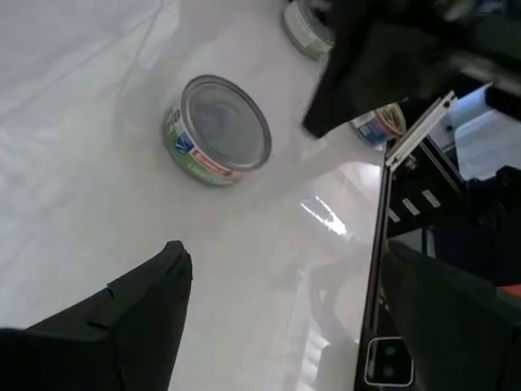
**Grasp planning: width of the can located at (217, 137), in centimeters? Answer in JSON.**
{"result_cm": 7.5}

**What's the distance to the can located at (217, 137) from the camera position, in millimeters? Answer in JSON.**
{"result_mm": 264}

